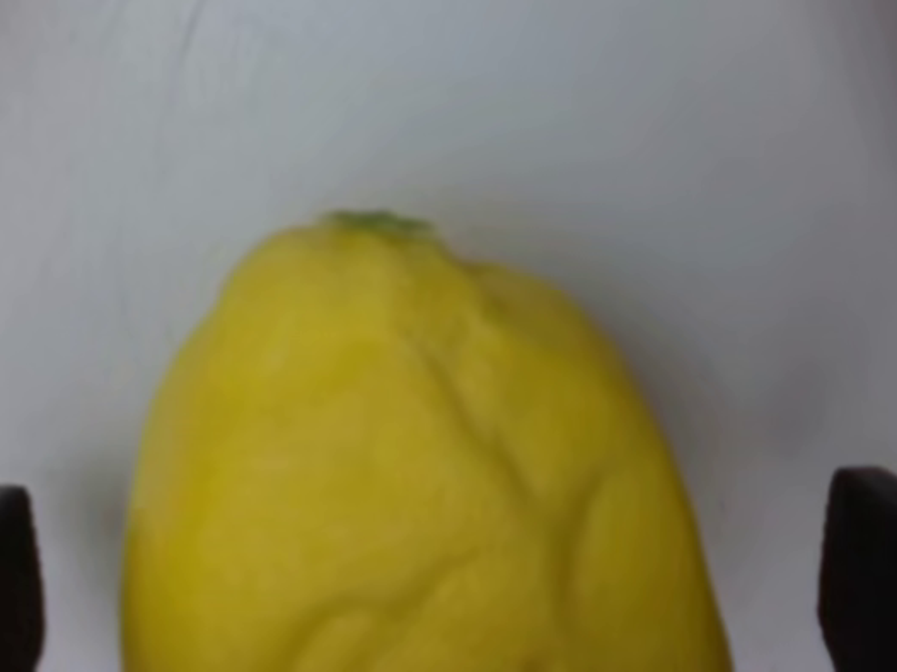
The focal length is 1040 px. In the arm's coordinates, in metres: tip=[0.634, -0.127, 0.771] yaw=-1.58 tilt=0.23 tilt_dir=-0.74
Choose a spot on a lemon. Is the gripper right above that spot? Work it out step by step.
Lemon: pixel (406, 468)
Going straight down, the gripper lands at: (426, 526)
Offset right in the picture ≈ -0.006 m
Offset up in the picture ≈ 0.015 m
Picture right, in the arm's axes = (cos(yaw), sin(yaw)) = (cos(-1.58), sin(-1.58)) = (-0.009, -1.000)
Picture up, in the arm's axes = (-sin(yaw), cos(yaw)) = (1.000, -0.009)
Move = offset right × picture right + offset up × picture up = -0.006 × (-0.009, -1.000) + 0.015 × (1.000, -0.009) = (0.015, 0.006) m
Goal = tip + move = (0.634, -0.127) + (0.015, 0.006) = (0.649, -0.121) m
Distance to move = √(0.015² + 0.006²) = 0.016 m
Lined up (within 0.02 m)? 0.016 < 0.02, so yes
